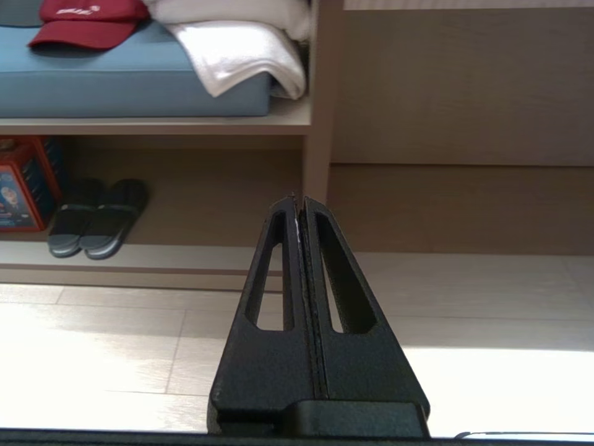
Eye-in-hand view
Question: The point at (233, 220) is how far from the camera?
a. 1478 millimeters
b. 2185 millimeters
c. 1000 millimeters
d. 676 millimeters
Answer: c

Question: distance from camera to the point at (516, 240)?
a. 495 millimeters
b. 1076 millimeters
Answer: b

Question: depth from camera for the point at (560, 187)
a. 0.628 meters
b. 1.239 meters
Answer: b

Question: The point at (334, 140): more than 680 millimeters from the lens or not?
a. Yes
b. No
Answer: a

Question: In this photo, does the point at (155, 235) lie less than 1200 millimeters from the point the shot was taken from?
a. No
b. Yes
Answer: b

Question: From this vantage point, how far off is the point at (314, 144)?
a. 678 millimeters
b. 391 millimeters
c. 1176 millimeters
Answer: a

